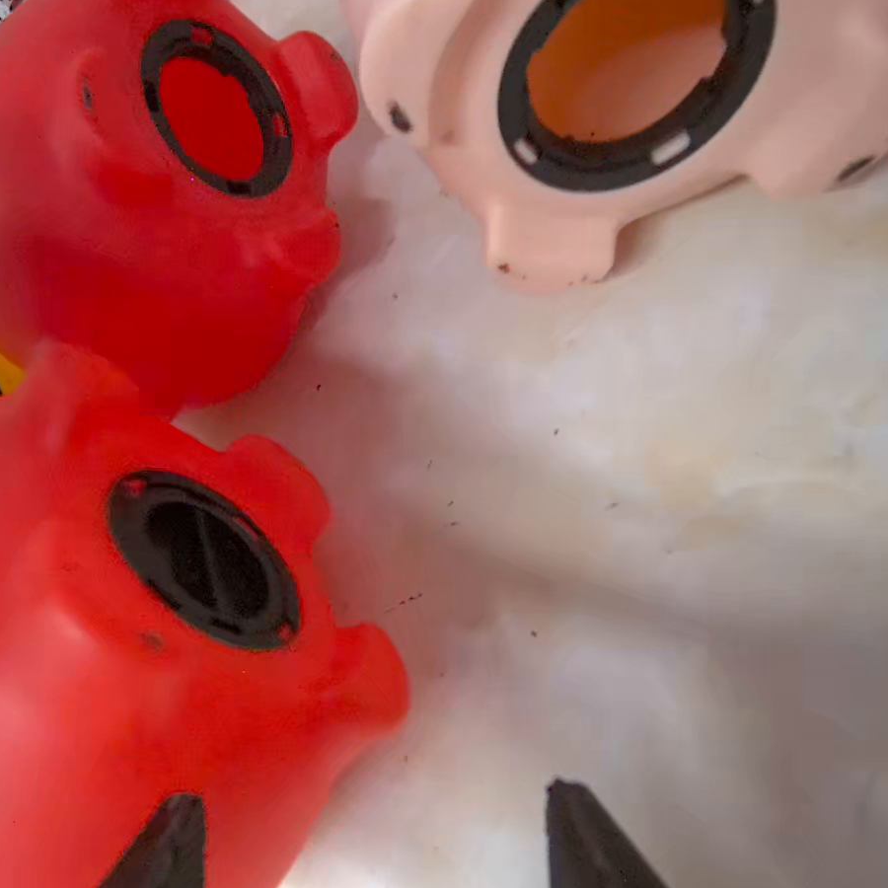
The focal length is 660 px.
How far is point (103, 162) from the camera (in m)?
0.15
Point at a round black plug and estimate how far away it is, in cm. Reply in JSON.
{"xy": [205, 559], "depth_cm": 12.0}
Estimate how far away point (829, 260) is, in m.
0.14
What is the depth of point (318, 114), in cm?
19.1
